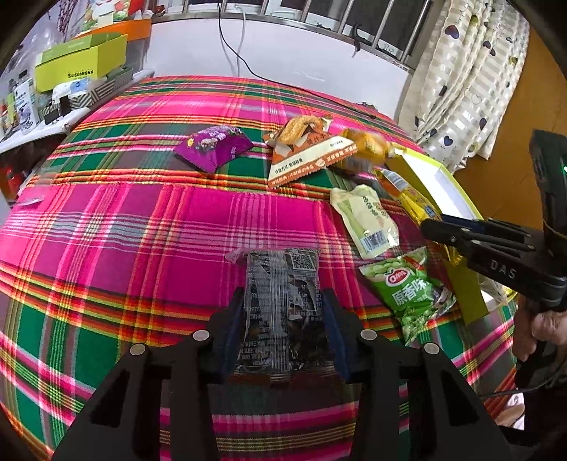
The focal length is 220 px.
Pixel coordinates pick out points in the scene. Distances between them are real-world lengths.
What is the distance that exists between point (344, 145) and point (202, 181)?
5.25 inches

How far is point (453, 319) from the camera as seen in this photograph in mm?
159

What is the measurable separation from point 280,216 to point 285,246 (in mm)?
31

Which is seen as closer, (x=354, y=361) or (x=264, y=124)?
(x=354, y=361)

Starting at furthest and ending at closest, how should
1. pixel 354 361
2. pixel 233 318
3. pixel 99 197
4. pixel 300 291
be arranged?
pixel 99 197
pixel 300 291
pixel 233 318
pixel 354 361

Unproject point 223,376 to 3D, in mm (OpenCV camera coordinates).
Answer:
(-20, 48, 64)

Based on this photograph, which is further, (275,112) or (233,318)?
(275,112)

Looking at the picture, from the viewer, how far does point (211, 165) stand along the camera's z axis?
0.178m

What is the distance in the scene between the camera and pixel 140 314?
0.109 meters

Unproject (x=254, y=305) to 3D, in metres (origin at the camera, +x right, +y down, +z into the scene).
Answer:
(-0.014, 0.036, 0.112)

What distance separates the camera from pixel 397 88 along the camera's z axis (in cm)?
64.4

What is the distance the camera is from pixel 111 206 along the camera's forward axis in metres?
0.147

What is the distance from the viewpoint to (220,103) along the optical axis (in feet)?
1.035

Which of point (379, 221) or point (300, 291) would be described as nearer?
point (300, 291)

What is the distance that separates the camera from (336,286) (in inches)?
6.10

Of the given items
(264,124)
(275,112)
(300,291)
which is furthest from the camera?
(275,112)

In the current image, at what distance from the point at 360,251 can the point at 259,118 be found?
0.252 meters

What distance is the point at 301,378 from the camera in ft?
0.363

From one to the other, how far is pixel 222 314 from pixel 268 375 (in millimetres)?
42

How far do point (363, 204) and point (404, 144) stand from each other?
0.374 m

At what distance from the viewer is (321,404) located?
10.2cm

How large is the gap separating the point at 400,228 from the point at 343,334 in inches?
7.10

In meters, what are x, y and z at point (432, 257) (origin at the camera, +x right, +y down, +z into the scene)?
(0.168, 0.022, 0.202)
